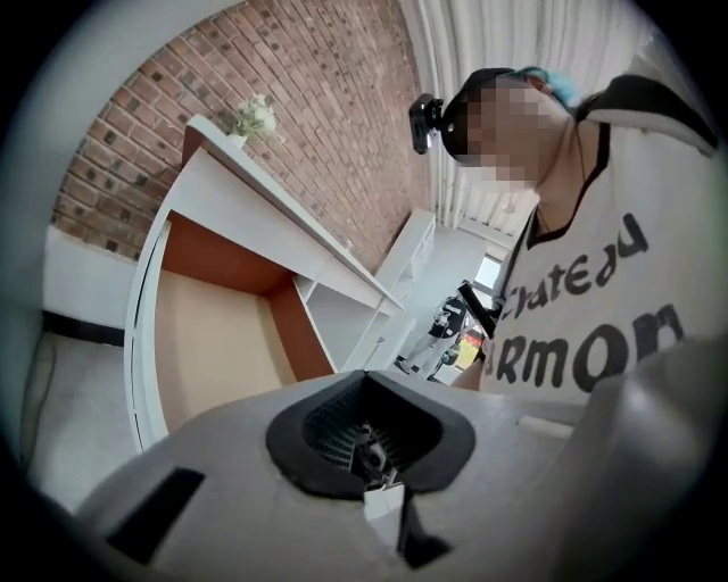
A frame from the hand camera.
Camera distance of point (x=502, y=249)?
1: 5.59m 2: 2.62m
2
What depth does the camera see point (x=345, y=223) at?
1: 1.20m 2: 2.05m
1
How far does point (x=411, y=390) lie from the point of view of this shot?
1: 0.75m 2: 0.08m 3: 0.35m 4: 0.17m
2
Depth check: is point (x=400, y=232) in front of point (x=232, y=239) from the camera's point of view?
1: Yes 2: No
2
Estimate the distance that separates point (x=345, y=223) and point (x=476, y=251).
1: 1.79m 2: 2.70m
2
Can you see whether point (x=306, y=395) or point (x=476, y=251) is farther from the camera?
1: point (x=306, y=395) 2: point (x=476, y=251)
2
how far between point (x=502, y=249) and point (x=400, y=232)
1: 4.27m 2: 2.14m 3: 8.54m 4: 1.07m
2
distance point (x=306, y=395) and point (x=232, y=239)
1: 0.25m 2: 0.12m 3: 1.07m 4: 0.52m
1
